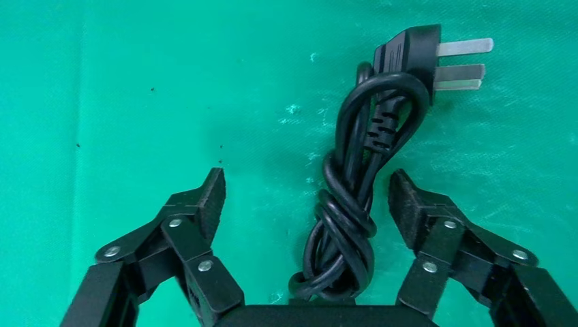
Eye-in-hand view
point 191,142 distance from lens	21.3 centimetres
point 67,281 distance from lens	25.7 centimetres
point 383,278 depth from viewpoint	20.0 centimetres
